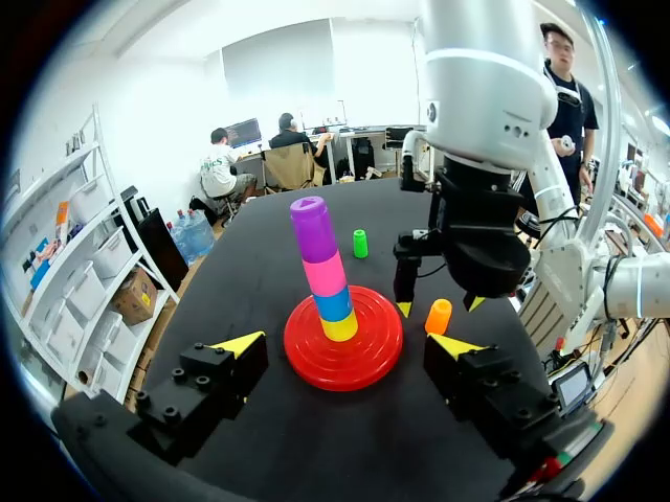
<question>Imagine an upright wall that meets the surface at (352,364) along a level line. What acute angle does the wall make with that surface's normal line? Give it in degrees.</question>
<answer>2</answer>
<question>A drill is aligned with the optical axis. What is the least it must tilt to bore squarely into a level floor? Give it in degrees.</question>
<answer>54</answer>
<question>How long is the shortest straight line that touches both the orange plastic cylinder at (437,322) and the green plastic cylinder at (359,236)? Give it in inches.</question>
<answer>7.7</answer>
